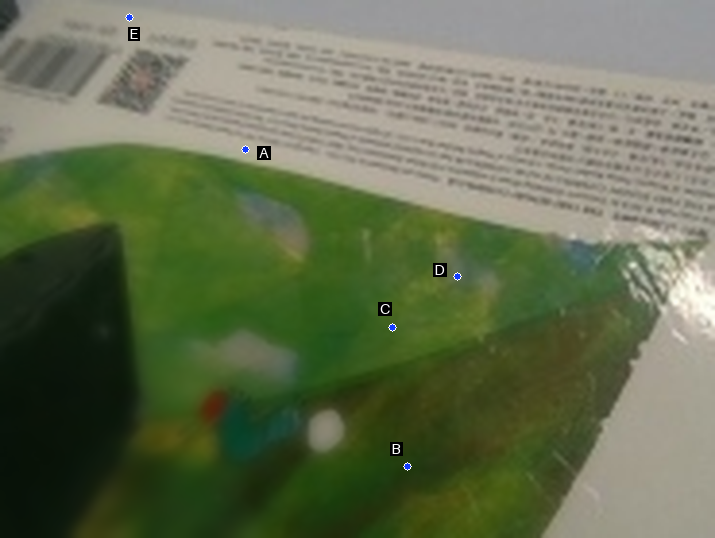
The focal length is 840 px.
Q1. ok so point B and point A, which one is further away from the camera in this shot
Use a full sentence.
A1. Between point B and point A, the one lying at greater depth is point A.

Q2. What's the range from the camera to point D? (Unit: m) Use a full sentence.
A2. Seen from the camera, point D lies at a depth of 0.131 m.

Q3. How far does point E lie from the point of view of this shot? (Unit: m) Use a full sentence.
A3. Seen from the camera, point E lies at a depth of 0.187 m.

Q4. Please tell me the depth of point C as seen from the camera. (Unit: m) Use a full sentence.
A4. Point C lies at roughly 0.131 m from the camera.

